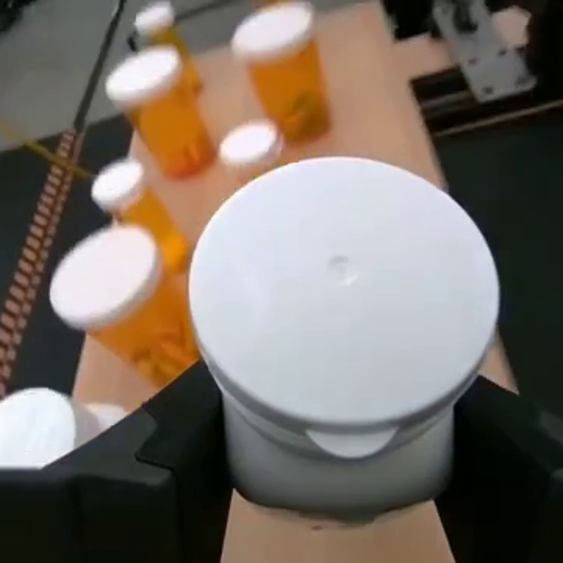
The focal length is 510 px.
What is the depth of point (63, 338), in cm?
170.4
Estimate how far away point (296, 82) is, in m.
0.28
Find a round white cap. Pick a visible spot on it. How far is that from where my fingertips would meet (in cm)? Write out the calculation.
Where the fingertips would meet: at (324, 375), depth ≈ 11.0 cm
Round white cap: at (344, 288), depth ≈ 6.9 cm
Forward = object depth − fingertip depth = 6.9 − 11.0 = -4.1 cm
Right of the fingertips ≈ -0.1 cm
Down from the fingertips ≈ -1.9 cm
Total distance = √(forward² + right² + down²) = √((-4.1)² + (-0.1)² + (-1.9)²) = 4.5 cm
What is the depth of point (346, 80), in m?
0.33
